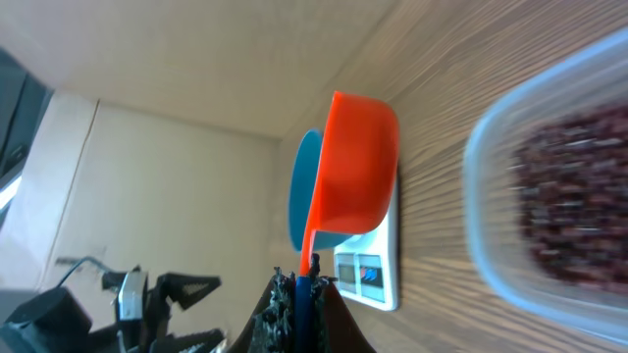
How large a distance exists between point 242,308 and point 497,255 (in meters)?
1.133

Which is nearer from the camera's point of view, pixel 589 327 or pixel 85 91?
pixel 589 327

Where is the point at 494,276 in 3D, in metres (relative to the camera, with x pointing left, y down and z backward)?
(-0.097, 0.054, -0.168)

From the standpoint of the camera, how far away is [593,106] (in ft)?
0.518

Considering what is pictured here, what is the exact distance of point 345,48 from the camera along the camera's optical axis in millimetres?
609

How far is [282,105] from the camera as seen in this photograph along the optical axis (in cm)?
88.9

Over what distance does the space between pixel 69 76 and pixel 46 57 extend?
0.092m

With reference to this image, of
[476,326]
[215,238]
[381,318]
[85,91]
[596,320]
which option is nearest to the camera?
[596,320]

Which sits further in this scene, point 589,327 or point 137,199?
point 137,199

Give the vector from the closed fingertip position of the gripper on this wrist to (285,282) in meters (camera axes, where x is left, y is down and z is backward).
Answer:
(0.006, -0.007, 0.014)

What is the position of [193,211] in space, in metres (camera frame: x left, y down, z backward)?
(0.408, 0.126, -1.104)

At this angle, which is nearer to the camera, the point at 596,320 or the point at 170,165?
the point at 596,320

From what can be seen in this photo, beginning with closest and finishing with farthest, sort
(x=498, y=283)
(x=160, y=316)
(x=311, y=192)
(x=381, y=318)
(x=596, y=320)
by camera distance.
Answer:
1. (x=596, y=320)
2. (x=498, y=283)
3. (x=381, y=318)
4. (x=160, y=316)
5. (x=311, y=192)

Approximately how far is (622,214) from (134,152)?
45.11 inches

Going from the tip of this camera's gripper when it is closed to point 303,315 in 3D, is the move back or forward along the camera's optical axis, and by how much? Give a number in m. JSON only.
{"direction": "back", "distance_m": 0.023}

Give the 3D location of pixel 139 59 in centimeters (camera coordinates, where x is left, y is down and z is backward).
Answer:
(38.8, -26.2, -71.5)

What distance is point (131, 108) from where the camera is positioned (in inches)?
40.25

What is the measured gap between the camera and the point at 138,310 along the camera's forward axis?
1.236 ft

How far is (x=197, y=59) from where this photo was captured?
0.694m

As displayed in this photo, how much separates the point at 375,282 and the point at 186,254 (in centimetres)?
88.0

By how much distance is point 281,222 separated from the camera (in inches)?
39.42

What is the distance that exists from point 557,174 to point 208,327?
3.883ft

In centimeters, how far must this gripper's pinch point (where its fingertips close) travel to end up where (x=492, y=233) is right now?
13.3

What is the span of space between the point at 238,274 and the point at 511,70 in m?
1.091

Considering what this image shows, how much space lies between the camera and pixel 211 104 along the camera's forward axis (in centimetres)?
92.3

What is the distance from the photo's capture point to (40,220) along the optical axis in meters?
0.926

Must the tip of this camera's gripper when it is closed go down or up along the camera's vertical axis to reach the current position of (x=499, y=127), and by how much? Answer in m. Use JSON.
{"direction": "up", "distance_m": 0.062}
